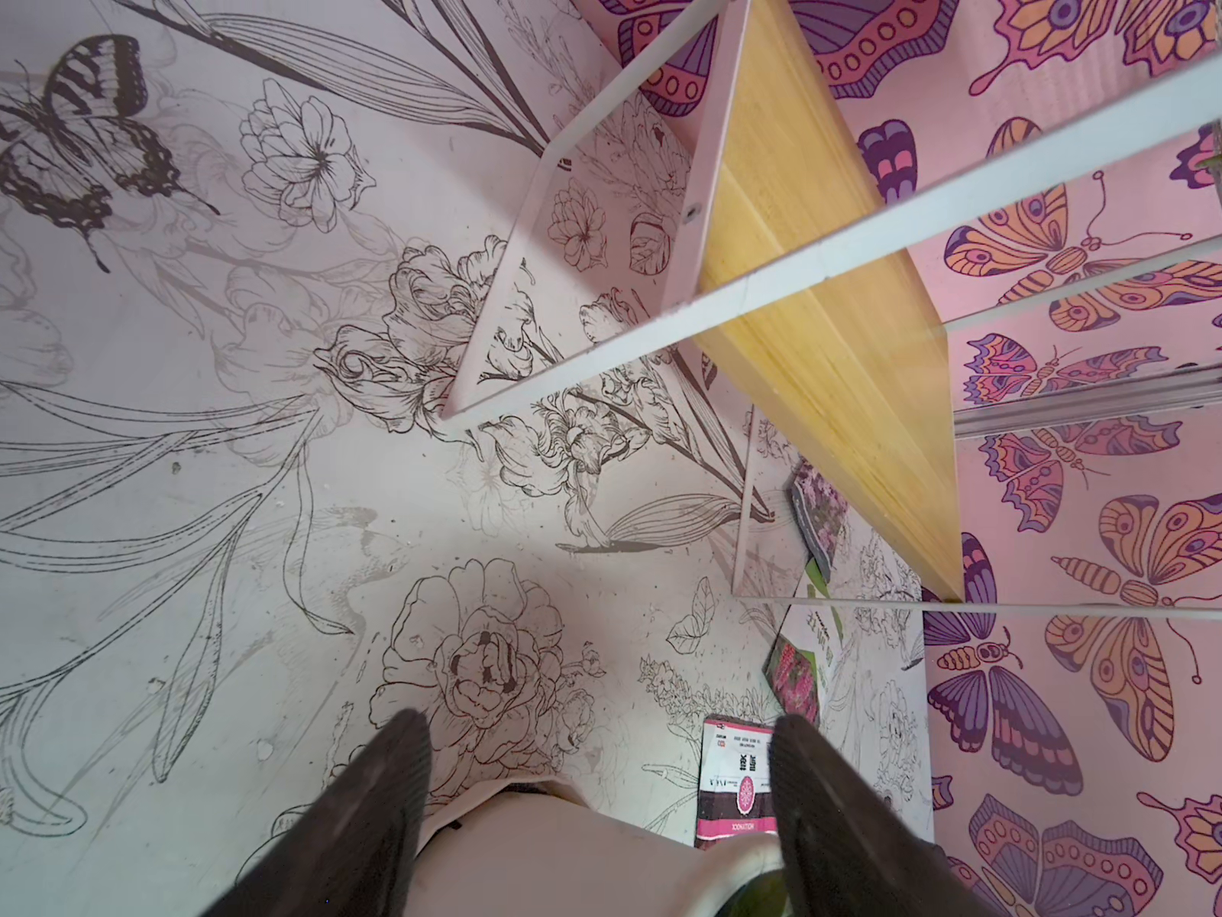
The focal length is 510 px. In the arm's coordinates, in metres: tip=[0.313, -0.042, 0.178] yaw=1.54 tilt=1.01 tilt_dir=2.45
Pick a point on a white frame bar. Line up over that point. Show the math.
White frame bar: pixel (1100, 144)
Where the gripper would land: (317, 662)
Error right in the image ≈ 0.044 m
Error up in the image ≈ 0.099 m
Image right, in the arm's axes = (cos(yaw), sin(yaw)) = (cos(1.54), sin(1.54)) = (0.031, 1.000)
Image up, in the arm's axes = (-sin(yaw), cos(yaw)) = (-1.000, 0.031)
Move = error right × image right + error up × image up = 0.044 × (0.031, 1.000) + 0.099 × (-1.000, 0.031) = (-0.098, 0.047) m
Goal = tip + move = (0.313, -0.042) + (-0.098, 0.047) = (0.215, 0.005) m
Length of the move = √((-0.098)² + 0.047²) = 0.109 m
Already lined up (within 0.02 m)? 0.109 ≥ 0.02, so no
